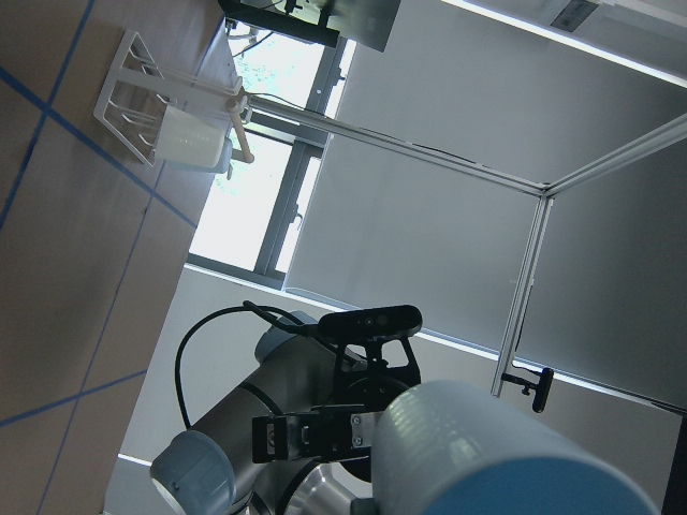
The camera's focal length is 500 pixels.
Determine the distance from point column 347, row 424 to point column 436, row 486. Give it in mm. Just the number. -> 229
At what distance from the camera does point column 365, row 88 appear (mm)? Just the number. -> 2705
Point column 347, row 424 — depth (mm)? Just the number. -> 346
